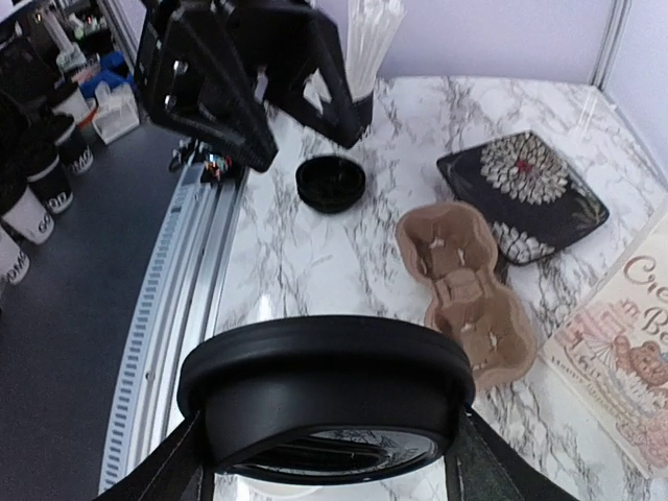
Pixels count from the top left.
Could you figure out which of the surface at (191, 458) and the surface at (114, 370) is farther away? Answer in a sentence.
Comparing the surface at (114, 370) and the surface at (191, 458), the more distant object is the surface at (114, 370).
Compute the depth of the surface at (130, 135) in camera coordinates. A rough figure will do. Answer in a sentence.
Looking through the camera, the surface at (130, 135) is about 68 cm away.
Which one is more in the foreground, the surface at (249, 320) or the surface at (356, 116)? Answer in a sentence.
Between the surface at (356, 116) and the surface at (249, 320), the nearer to the camera turns out to be the surface at (356, 116).
